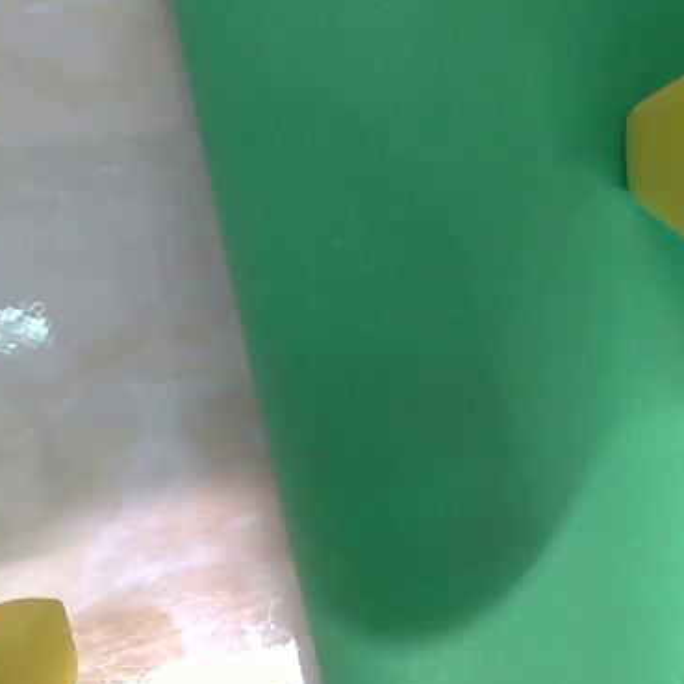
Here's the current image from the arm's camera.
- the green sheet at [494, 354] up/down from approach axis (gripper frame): up 2.7 centimeters
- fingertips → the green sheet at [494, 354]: 4.3 centimeters
